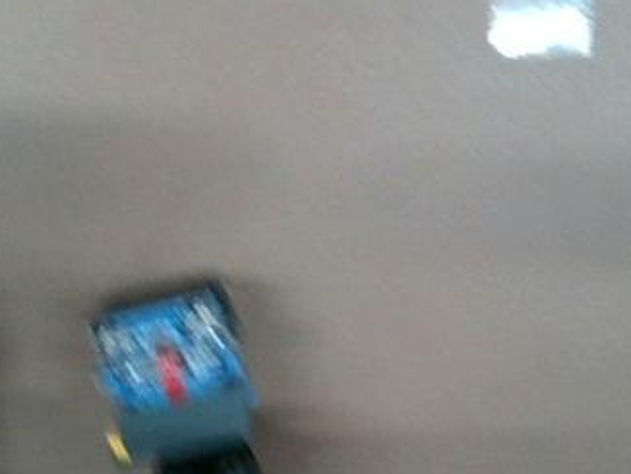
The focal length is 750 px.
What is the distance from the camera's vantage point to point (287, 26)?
0.648 feet

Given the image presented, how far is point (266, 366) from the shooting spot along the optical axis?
215 mm

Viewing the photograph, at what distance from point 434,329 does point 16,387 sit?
0.400ft

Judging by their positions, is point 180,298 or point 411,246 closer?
point 180,298

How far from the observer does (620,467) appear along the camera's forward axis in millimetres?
228

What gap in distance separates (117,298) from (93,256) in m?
0.014

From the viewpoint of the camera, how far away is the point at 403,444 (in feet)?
0.727

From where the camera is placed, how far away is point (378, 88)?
20.2 centimetres

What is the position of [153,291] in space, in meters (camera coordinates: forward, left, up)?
(0.208, 0.046, -0.015)

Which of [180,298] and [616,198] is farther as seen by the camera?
[616,198]

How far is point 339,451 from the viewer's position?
0.221 metres

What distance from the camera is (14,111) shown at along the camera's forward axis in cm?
19.5

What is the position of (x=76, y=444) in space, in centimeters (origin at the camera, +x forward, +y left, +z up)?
(21.4, 7.1, -6.1)

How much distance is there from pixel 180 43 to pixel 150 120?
2.2 cm

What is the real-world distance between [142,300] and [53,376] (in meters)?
0.035

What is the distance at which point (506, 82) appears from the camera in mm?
205

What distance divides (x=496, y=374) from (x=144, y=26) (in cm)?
13.8

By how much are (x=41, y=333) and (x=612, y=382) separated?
0.543 ft

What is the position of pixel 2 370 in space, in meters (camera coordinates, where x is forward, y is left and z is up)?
(0.209, 0.090, -0.039)

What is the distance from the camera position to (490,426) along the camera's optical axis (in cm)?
22.2
